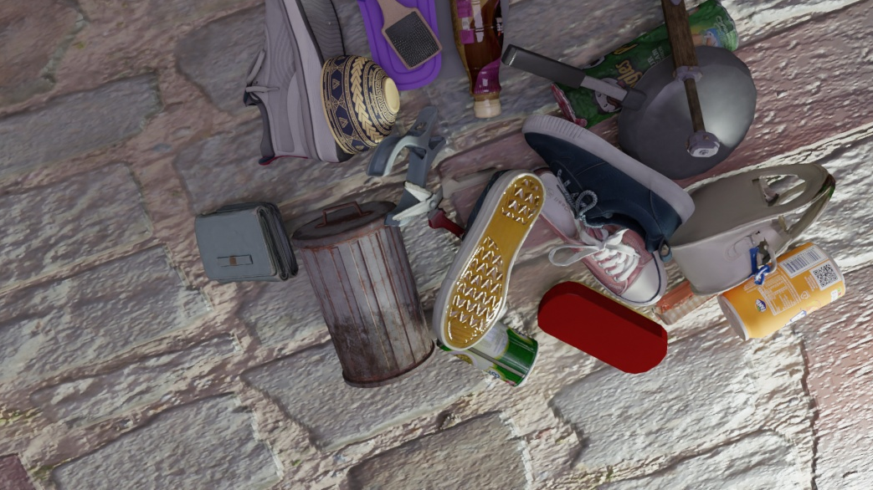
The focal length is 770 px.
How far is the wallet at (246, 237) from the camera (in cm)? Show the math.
Edge pixels: (196, 242), (290, 242)
True size across the line of sight ≈ 11.3 cm
Apparent size = 290 − 196 = 94 px
Distance from the camera = focal length × true size ÷ apparent size = 770 × 11.3 ÷ 94 = 92.6 cm
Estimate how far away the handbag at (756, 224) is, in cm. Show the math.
Edge pixels: (675, 262), (827, 170)
True size across the line of sight ≈ 21.0 cm
Apparent size = √((827 − 675)² + (262 − 170)²) = 178 px
Distance from the camera = focal length × true size ÷ apparent size = 770 × 21.0 ÷ 178 = 90.8 cm
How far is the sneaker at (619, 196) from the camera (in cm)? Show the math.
Edge pixels: (522, 126), (682, 223)
True size across the line of sight ≈ 21.8 cm
Apparent size = √((682 − 522)² + (223 − 126)²) = 187 px
Distance from the camera = focal length × true size ÷ apparent size = 770 × 21.8 ÷ 187 = 89.8 cm
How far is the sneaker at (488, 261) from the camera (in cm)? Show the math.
Edge pixels: (527, 170), (451, 350)
True size across the line of sight ≈ 23.8 cm
Apparent size = √((527 − 451)² + (350 − 170)²) = 195 px
Distance from the camera = focal length × true size ÷ apparent size = 770 × 23.8 ÷ 195 = 94.0 cm
